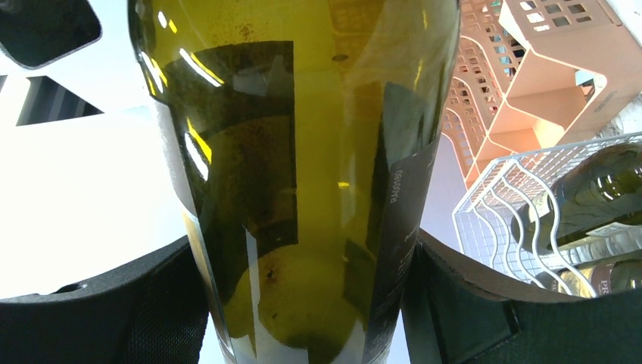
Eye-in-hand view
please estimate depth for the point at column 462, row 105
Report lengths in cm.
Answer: Around 67 centimeters.
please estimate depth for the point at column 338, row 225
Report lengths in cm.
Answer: Around 7 centimeters.
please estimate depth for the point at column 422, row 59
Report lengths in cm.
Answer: Around 6 centimeters.
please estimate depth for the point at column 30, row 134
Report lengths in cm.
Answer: Around 83 centimeters.
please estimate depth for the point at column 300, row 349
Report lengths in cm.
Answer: Around 9 centimeters.
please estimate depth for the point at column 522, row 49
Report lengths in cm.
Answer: Around 43 centimeters.
